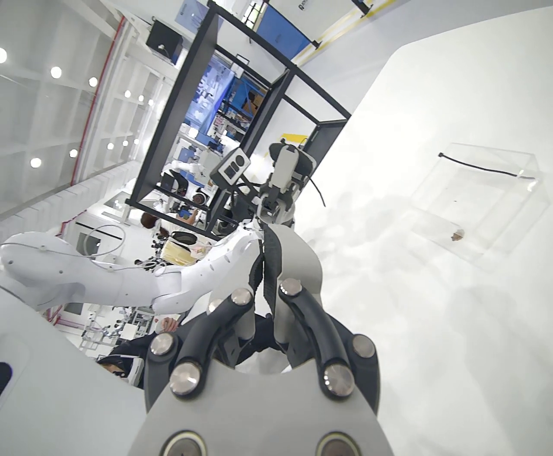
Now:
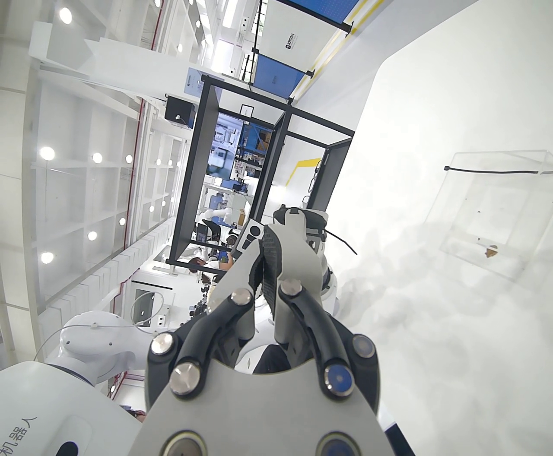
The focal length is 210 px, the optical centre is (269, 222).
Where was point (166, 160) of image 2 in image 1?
[136, 95]
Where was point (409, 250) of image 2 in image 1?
[382, 226]
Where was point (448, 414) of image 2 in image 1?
[391, 368]
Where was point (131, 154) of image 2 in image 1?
[97, 77]
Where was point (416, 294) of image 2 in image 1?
[380, 265]
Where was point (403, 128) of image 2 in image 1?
[404, 115]
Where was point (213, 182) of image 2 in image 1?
[187, 133]
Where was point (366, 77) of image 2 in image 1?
[369, 65]
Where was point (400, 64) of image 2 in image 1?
[415, 54]
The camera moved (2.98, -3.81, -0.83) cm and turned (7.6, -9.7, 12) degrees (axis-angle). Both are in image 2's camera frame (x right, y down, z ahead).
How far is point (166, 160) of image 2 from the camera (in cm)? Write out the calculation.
In image 1: (136, 95)
Lens distortion: too large to triangulate
Depth ≈ 490.9 cm
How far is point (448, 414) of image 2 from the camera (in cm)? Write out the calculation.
In image 1: (391, 368)
Lens distortion: too large to triangulate
Depth ≈ 20.1 cm
